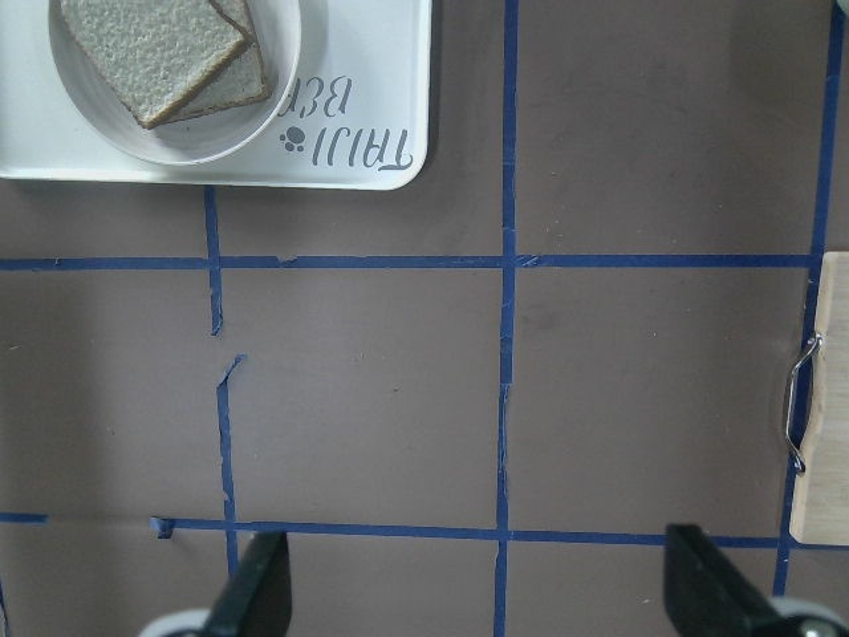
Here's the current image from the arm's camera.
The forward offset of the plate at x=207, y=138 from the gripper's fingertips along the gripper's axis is 14.1in.
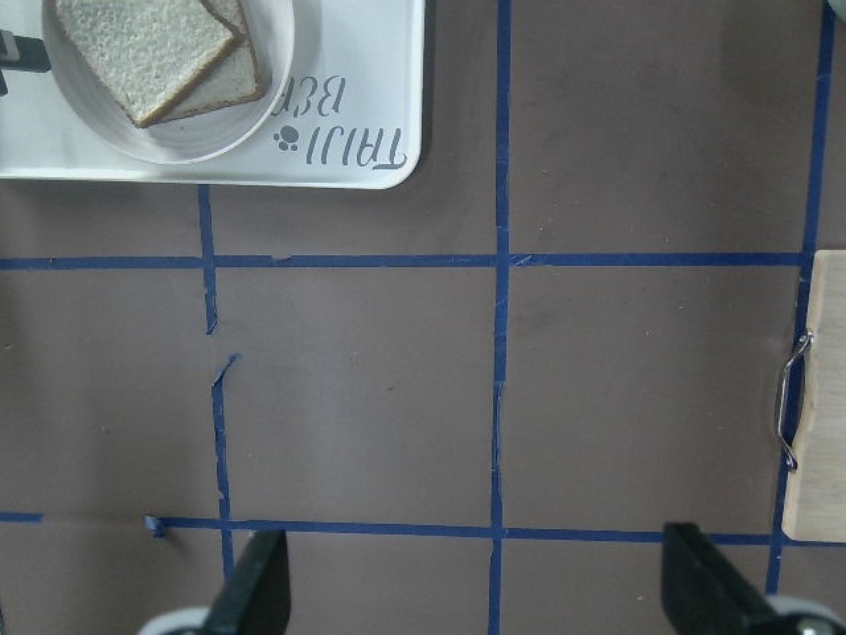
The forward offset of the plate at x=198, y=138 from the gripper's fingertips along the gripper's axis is 14.1in.
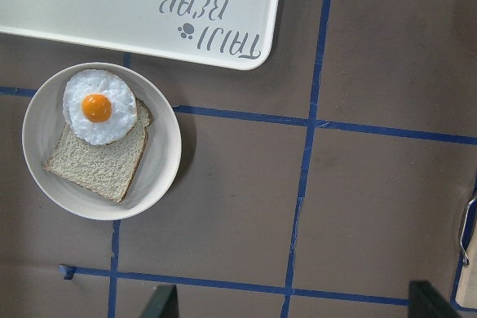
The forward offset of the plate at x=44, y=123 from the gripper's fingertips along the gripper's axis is 13.1in.
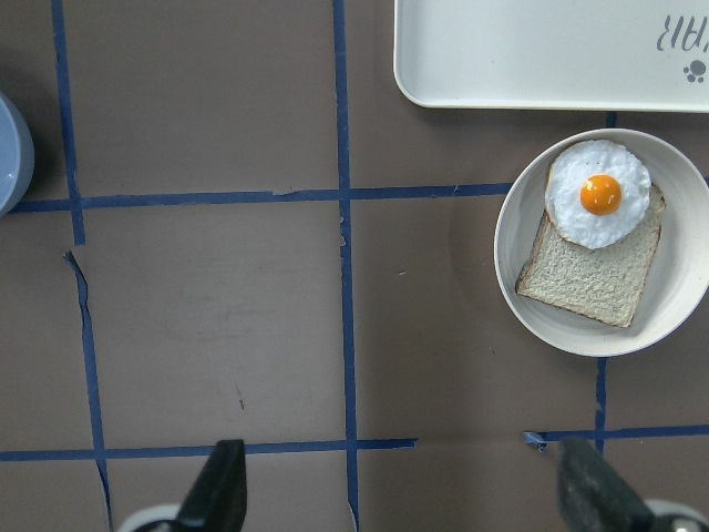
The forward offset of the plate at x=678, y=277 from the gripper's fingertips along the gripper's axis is 12.4in.
